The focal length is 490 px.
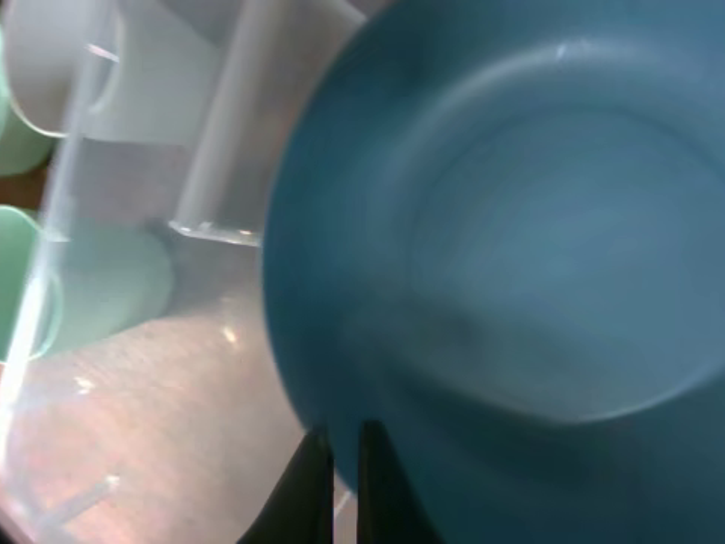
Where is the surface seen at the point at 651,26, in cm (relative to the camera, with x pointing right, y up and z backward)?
(9.2, 7.8, -16.0)

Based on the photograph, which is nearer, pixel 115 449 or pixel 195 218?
pixel 195 218

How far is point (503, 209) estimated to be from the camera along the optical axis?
0.636 ft

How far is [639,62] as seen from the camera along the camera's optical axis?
6.63 inches

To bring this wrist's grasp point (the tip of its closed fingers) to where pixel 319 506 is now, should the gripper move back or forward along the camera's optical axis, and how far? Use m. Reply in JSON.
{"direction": "back", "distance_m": 0.028}

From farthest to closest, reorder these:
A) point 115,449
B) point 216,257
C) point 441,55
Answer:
point 115,449 > point 216,257 > point 441,55

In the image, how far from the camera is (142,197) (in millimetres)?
292

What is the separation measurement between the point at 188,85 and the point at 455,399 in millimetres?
194

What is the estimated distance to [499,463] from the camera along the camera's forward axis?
17.4 centimetres

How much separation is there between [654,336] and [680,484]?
0.162 ft

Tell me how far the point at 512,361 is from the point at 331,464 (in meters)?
0.131

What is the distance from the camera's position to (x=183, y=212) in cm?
16.4

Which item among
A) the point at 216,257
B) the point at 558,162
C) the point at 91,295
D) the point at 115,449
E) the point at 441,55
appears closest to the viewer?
the point at 441,55

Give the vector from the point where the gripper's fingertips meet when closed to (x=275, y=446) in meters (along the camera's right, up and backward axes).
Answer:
(-0.042, -0.061, -0.172)

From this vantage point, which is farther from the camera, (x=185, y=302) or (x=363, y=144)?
(x=185, y=302)

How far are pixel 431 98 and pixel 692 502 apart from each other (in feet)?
0.515

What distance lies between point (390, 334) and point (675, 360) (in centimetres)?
10.2

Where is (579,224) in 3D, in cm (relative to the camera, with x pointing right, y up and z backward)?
(8.1, 1.8, -18.8)

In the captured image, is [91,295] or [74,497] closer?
[91,295]

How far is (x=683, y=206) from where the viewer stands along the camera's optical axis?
178 millimetres

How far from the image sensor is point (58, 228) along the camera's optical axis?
0.717 feet

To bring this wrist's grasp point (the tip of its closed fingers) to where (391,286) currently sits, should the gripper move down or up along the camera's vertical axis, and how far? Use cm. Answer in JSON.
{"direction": "up", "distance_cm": 2.9}

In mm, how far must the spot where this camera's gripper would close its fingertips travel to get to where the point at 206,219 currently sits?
106

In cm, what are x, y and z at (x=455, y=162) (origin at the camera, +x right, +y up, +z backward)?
(3.6, 4.3, -19.4)

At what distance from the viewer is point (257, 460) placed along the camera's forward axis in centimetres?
27.2

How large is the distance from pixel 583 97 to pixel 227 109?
0.126 metres

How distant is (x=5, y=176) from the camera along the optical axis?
1.026 ft
